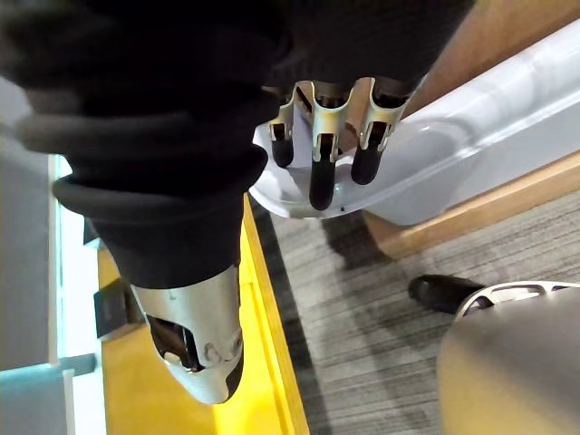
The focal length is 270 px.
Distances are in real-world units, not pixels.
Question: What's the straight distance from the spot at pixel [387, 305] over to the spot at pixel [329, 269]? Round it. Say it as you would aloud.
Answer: Fifteen centimetres

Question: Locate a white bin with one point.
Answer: [489, 136]

